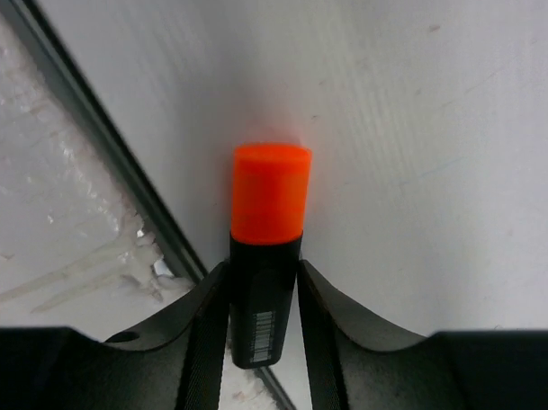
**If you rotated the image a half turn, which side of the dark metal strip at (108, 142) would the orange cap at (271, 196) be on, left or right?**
Left.

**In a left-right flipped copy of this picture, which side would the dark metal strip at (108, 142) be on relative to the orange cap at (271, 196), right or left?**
Right.

